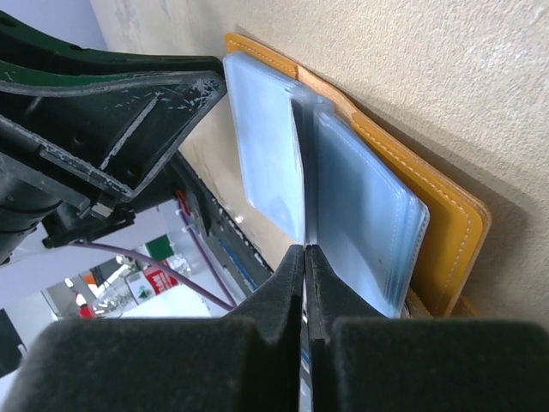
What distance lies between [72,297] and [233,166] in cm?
117.3

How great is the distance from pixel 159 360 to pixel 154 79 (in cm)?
18.5

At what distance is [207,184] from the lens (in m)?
0.402

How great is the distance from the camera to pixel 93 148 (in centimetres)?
20.8

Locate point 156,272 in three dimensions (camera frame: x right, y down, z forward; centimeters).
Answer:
(-25.0, 14.3, 82.1)

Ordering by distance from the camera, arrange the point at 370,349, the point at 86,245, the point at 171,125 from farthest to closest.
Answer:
the point at 86,245 → the point at 171,125 → the point at 370,349

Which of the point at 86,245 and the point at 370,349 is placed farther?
the point at 86,245

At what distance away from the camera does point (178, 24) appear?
264 mm

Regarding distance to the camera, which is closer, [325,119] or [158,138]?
[325,119]

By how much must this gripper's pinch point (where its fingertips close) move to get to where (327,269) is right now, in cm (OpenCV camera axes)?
(0.4, 0.2, -3.8)

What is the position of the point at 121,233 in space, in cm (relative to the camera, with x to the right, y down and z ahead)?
(-44.2, 8.2, 112.4)

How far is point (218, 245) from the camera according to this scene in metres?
0.442

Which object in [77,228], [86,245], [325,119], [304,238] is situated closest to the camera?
[325,119]

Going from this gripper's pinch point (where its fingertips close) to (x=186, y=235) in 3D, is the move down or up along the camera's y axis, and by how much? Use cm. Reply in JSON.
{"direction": "down", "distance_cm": 3.2}

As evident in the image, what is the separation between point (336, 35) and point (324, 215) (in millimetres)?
70

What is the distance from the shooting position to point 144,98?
7.82 inches

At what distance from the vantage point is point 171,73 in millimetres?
195

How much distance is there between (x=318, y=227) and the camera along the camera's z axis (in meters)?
0.168

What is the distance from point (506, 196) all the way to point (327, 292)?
0.178 ft

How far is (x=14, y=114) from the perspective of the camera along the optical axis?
18.6 cm

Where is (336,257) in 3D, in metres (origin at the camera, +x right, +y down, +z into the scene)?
(0.027, 0.022, 0.160)

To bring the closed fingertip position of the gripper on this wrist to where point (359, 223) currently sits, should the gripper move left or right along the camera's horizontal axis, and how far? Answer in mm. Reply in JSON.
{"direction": "right", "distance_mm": 19}

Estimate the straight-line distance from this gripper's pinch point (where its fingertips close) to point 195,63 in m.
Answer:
0.124

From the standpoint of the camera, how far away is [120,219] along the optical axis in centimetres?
44.2

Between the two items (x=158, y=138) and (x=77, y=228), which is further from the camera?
(x=77, y=228)

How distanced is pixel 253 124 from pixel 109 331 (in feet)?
0.522
